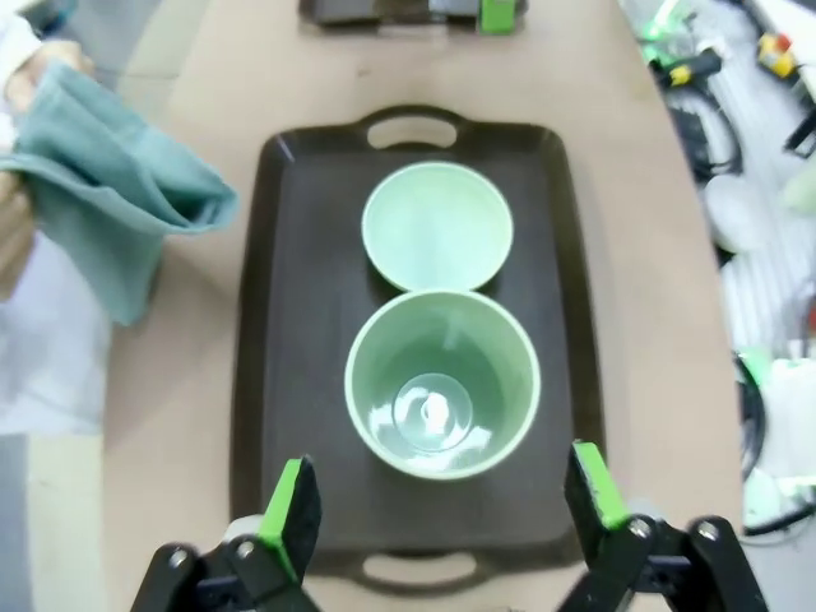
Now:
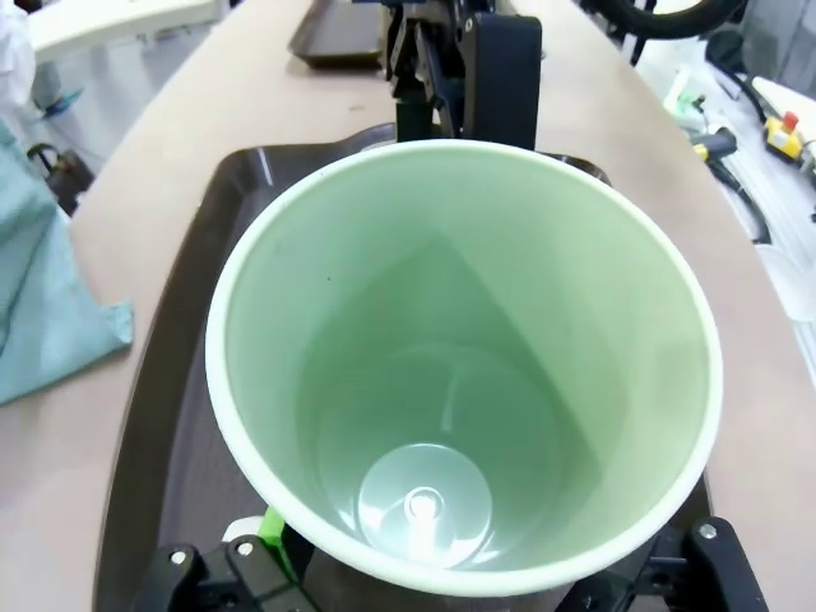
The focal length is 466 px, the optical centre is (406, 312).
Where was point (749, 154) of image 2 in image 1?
[736, 72]
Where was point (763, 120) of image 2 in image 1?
[759, 33]
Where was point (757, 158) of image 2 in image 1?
[745, 76]
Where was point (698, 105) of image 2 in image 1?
[687, 23]
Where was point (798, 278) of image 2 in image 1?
[755, 206]
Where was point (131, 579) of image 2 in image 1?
[249, 452]
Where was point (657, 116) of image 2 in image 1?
[630, 60]
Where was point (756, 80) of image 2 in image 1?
out of view
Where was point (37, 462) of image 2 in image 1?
[165, 388]
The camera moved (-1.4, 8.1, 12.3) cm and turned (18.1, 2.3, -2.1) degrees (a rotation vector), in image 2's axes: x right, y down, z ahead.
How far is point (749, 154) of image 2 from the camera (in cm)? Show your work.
Same point in image 1: (736, 72)
Lens distortion: too large to triangulate
Estimated depth ≈ 68.9 cm
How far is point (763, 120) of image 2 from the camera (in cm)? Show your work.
Same point in image 1: (759, 33)
Lens distortion: too large to triangulate
Estimated depth ≈ 78.2 cm
